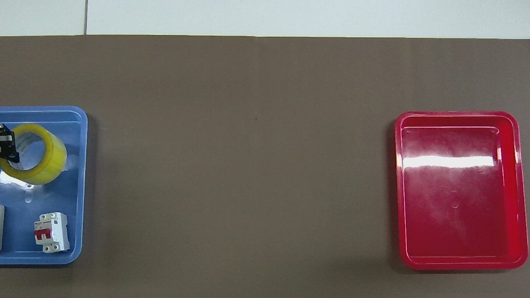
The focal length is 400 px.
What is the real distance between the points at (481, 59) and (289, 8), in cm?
44.3
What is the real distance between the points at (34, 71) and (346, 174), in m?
0.727
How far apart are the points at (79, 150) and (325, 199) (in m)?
0.533
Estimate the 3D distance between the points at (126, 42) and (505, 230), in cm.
91.9
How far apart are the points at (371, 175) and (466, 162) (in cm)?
20.5
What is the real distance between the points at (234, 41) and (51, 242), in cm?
57.7
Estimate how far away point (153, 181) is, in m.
0.868
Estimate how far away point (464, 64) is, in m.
0.887
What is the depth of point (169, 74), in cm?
88.8
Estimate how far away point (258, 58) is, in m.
0.889
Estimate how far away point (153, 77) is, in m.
0.888
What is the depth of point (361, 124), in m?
0.880
